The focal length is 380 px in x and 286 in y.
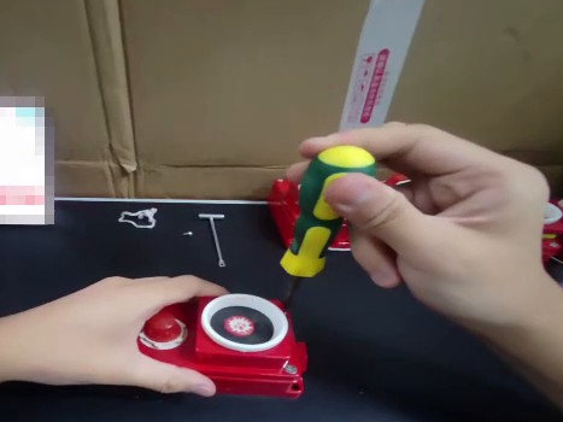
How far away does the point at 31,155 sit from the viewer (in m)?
0.38

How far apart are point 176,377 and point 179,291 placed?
0.225 feet

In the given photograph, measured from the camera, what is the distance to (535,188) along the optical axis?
19.2cm

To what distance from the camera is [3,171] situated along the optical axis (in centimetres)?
34.9

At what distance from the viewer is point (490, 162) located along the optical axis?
0.630 ft

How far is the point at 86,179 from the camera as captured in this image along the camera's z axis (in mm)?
436

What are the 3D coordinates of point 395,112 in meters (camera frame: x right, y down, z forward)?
(0.107, -0.127, 0.465)

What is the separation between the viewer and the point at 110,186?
17.83 inches

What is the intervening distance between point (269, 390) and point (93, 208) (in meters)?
0.32

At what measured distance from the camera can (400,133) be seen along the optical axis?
19.3cm

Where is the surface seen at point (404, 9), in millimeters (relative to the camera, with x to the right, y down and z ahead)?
(92, -216, 404)

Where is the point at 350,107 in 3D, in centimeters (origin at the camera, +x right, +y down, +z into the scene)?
(6.2, -13.5, 45.3)

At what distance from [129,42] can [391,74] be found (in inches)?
9.91

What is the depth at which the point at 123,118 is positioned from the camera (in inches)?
16.01

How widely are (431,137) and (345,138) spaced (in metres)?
0.03

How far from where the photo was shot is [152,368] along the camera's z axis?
7.52 inches
